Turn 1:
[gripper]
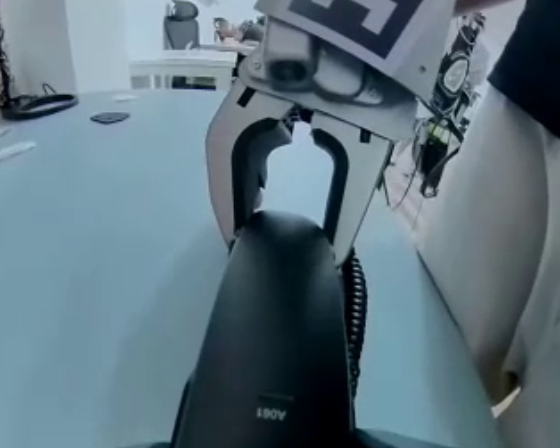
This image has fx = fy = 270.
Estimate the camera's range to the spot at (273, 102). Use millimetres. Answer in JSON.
{"estimate_mm": 170}

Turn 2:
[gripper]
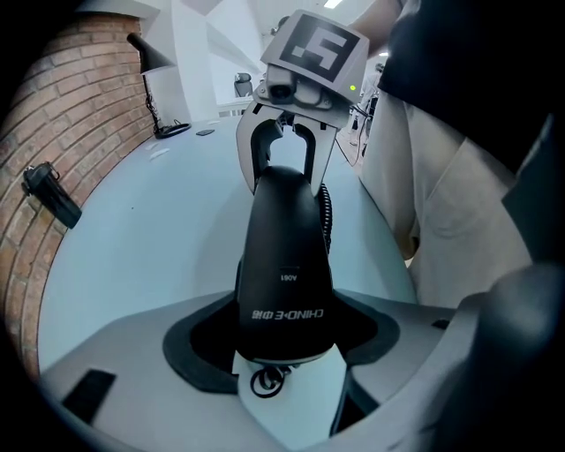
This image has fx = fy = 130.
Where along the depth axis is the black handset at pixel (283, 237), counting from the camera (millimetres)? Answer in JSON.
{"estimate_mm": 105}

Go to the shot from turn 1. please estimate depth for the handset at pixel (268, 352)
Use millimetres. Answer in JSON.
{"estimate_mm": 91}

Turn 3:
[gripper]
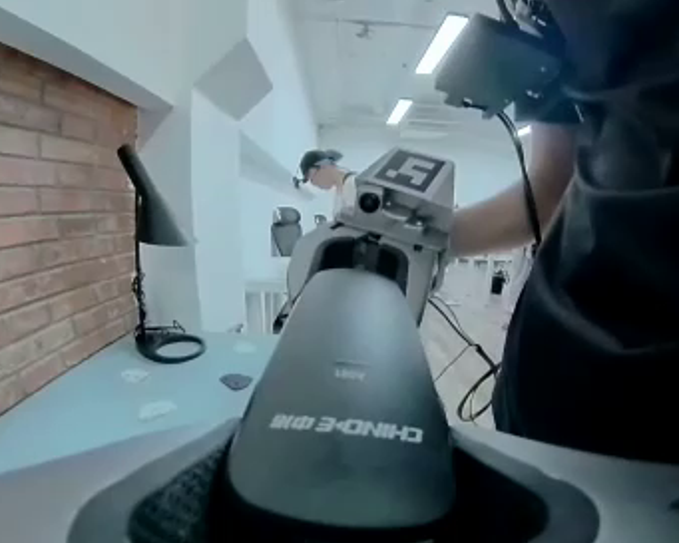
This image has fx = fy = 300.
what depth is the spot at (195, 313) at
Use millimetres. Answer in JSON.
{"estimate_mm": 874}

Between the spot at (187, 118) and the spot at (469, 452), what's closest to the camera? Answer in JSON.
{"estimate": "spot at (469, 452)"}

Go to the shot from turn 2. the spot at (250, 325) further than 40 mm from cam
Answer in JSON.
{"estimate": true}

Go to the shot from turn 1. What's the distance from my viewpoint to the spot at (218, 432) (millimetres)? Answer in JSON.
{"estimate_mm": 64}

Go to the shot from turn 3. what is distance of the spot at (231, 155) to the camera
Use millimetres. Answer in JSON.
{"estimate_mm": 1087}

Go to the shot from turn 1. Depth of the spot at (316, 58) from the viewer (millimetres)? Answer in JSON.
{"estimate_mm": 143}

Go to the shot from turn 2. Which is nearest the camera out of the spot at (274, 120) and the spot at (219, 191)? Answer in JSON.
{"estimate": "spot at (274, 120)"}

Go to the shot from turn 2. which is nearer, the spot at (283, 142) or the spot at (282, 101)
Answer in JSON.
{"estimate": "spot at (282, 101)"}

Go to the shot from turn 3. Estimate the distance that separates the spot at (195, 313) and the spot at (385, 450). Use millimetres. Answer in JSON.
{"estimate_mm": 920}

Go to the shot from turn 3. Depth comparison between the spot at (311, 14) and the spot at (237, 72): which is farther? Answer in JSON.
{"estimate": "spot at (311, 14)"}

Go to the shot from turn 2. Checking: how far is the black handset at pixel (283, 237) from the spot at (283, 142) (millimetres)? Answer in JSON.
{"estimate_mm": 299}

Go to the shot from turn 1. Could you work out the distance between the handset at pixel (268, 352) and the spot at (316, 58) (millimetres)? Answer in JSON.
{"estimate_mm": 147}

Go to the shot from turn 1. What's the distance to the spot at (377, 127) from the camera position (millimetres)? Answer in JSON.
{"estimate_mm": 160}

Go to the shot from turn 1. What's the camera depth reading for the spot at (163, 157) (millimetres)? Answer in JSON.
{"estimate_mm": 315}

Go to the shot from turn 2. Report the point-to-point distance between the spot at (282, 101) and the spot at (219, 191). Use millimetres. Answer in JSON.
{"estimate_mm": 146}

